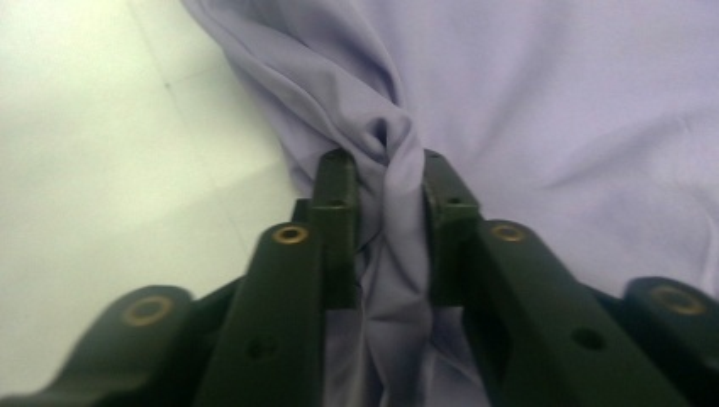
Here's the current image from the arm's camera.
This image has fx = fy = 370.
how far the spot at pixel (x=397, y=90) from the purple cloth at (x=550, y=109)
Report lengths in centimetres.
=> From the spot at pixel (x=397, y=90) to the purple cloth at (x=550, y=109) it is 5.0 centimetres.
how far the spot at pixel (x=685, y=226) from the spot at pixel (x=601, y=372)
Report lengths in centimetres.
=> From the spot at pixel (x=685, y=226) to the spot at pixel (x=601, y=372) it is 9.8 centimetres.
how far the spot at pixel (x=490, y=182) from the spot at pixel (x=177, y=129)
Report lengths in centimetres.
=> From the spot at pixel (x=490, y=182) to the spot at pixel (x=177, y=129) it is 9.1 centimetres.
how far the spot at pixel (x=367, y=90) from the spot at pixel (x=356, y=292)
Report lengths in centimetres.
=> From the spot at pixel (x=367, y=90) to the spot at pixel (x=356, y=292) it is 5.2 centimetres.
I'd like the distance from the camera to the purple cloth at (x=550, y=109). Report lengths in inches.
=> The camera sees the purple cloth at (x=550, y=109) at a depth of 4.4 inches.
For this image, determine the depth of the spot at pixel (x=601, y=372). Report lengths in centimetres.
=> From the lens, the spot at pixel (x=601, y=372) is about 4.8 centimetres away.
